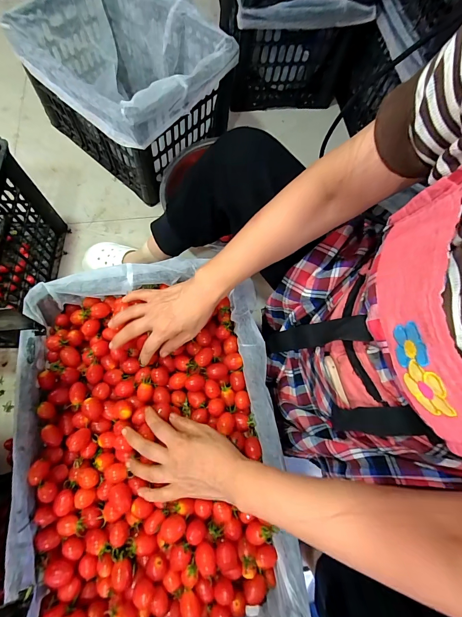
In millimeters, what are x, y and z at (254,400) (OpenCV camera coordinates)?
(30, 127, 445)

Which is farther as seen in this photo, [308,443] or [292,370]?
[292,370]

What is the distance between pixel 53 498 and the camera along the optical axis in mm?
388

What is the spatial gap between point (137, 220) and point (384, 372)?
686 millimetres

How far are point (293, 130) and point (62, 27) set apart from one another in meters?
0.70

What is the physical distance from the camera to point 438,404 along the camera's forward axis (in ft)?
0.82

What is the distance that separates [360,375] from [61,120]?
0.98 m

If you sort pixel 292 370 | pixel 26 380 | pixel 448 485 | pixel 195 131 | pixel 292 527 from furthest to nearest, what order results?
1. pixel 195 131
2. pixel 292 370
3. pixel 26 380
4. pixel 448 485
5. pixel 292 527

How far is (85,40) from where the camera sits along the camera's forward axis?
27.43 inches

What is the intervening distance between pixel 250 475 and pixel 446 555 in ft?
0.53

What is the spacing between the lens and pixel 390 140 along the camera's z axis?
0.890 feet

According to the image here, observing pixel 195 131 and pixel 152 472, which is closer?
pixel 152 472

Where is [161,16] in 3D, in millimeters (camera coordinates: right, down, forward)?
(-173, -717, 682)

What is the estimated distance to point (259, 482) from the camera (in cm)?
33.3

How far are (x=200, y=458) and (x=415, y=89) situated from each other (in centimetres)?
41.3

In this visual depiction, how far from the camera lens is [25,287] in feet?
1.99

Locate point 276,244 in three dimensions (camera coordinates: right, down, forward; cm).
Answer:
(5.4, -8.0, 37.7)

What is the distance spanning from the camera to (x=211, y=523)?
0.41m

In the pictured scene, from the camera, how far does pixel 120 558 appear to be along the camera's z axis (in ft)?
1.25

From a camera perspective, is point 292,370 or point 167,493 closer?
point 167,493

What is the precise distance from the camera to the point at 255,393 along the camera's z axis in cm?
44.6

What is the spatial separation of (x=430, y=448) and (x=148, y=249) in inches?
21.72

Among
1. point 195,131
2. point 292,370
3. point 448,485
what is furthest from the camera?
point 195,131
